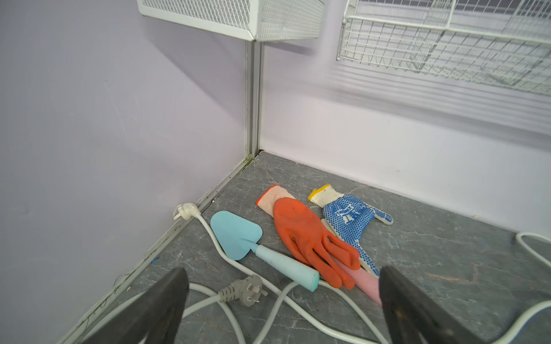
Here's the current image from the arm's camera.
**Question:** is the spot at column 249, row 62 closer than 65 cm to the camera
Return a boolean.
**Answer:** True

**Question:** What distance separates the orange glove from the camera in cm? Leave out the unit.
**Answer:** 31.7

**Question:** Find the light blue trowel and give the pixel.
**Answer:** column 235, row 235

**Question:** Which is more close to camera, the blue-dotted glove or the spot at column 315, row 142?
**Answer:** blue-dotted glove

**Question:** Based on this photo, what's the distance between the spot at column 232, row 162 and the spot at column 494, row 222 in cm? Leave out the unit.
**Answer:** 64.3

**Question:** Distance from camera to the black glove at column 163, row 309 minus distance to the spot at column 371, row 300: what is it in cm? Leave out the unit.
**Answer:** Not in frame

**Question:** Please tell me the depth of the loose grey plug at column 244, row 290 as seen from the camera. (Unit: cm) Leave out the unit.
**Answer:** 24.9

